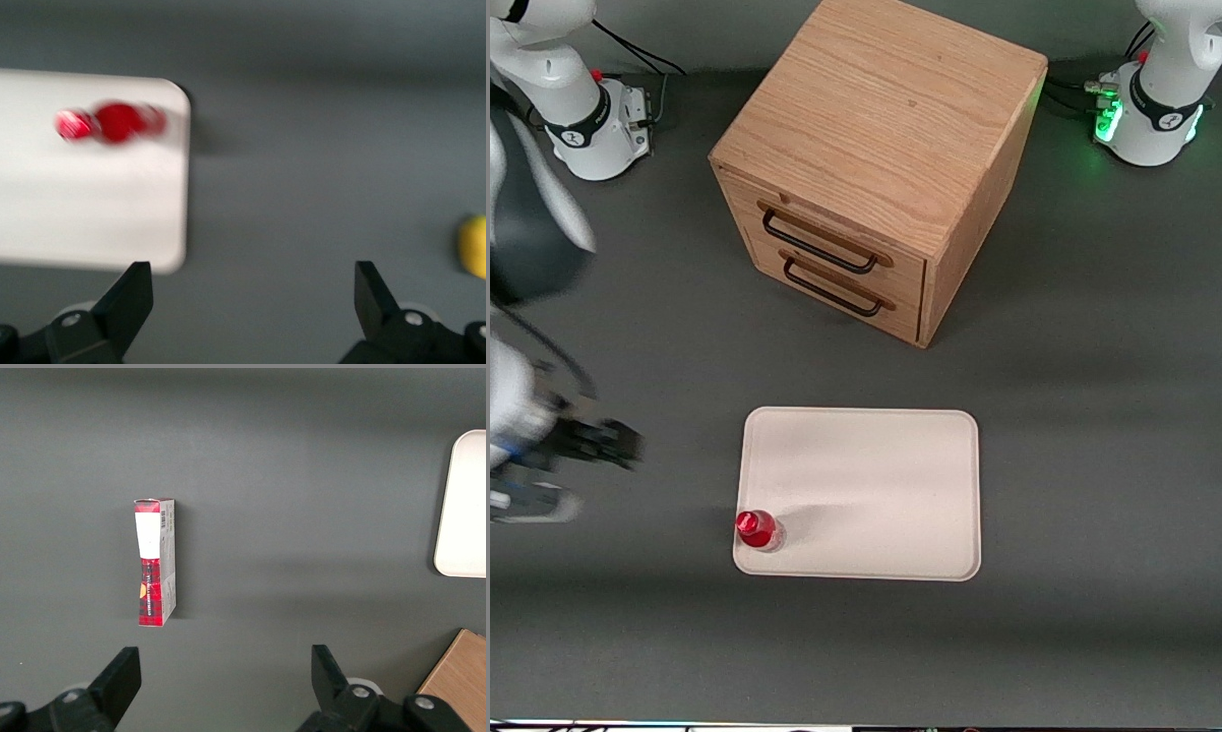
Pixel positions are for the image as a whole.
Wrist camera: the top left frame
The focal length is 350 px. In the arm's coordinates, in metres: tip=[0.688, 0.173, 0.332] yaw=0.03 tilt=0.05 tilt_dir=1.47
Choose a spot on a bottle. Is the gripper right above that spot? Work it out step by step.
Bottle: at (115, 122)
Where the gripper would land: (263, 169)
Gap right in the image ≈ -0.139 m
Gap up in the image ≈ 0.069 m
Image right, in the arm's axes = (cos(yaw), sin(yaw)) = (cos(0.03), sin(0.03)) = (1.000, 0.030)
Image up, in the arm's axes = (-sin(yaw), cos(yaw)) = (-0.030, 1.000)
Move = gap right · image right + gap up · image up = -0.139 · (1.000, 0.030) + 0.069 · (-0.030, 1.000) = (-0.141, 0.065) m
Goal = tip + move = (0.688, 0.173) + (-0.141, 0.065) = (0.547, 0.238) m
Length of the move = √((-0.141)² + 0.065²) = 0.155 m
Lined up (within 0.02 m)? 0.155 ≥ 0.02, so no
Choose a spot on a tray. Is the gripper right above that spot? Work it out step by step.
Tray: at (70, 213)
Where the gripper would land: (263, 169)
Gap right in the image ≈ -0.276 m
Gap up in the image ≈ -0.056 m
Image right, in the arm's axes = (cos(yaw), sin(yaw)) = (cos(0.03), sin(0.03)) = (1.000, 0.030)
Image up, in the arm's axes = (-sin(yaw), cos(yaw)) = (-0.030, 1.000)
Move = gap right · image right + gap up · image up = -0.276 · (1.000, 0.030) + (-0.056) · (-0.030, 1.000) = (-0.274, -0.064) m
Goal = tip + move = (0.688, 0.173) + (-0.274, -0.064) = (0.414, 0.109) m
Length of the move = √((-0.274)² + (-0.064)²) = 0.281 m
Lined up (within 0.02 m)? 0.281 ≥ 0.02, so no
